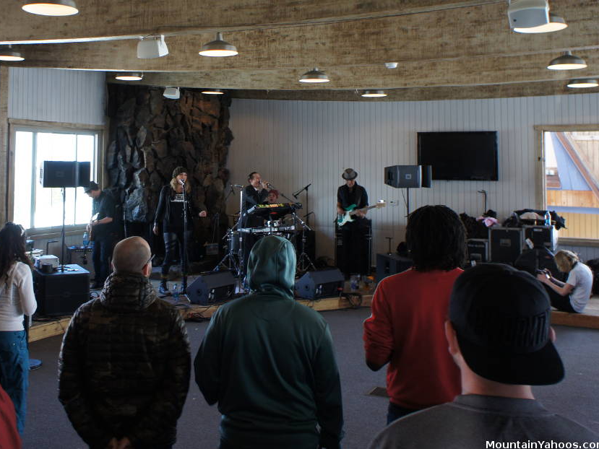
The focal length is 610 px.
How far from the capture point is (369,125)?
11221mm

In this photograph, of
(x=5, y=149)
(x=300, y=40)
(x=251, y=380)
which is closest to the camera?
(x=251, y=380)

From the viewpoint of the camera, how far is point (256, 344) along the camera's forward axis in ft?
7.20

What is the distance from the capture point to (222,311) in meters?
2.28

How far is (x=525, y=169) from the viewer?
33.7 feet

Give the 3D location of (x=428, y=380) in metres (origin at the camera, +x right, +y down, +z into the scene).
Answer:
(0.47, 0.57, 2.25)

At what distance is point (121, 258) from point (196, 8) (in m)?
3.55

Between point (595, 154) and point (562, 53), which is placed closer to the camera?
point (562, 53)

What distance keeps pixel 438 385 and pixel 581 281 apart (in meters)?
5.53

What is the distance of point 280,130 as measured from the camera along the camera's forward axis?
11.7m

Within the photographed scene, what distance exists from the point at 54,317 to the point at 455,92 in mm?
7356

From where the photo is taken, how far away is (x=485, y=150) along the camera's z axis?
10.4 metres

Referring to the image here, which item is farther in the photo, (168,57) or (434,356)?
(168,57)

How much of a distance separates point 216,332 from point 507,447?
138 centimetres

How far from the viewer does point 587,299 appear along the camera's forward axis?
7198 mm

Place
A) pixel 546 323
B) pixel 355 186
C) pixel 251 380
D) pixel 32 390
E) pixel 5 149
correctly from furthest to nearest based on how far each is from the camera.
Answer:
pixel 355 186, pixel 5 149, pixel 32 390, pixel 251 380, pixel 546 323

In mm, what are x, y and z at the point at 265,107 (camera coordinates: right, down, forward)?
(-652, -2238, 11761)

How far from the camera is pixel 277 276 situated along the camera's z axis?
7.48ft

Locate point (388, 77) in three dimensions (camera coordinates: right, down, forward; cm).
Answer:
(128, -212, 885)

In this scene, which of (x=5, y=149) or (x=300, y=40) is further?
(x=5, y=149)

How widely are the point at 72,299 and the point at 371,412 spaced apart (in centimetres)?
394

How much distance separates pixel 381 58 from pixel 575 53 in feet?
9.41

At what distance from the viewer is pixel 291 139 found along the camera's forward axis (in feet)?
38.3
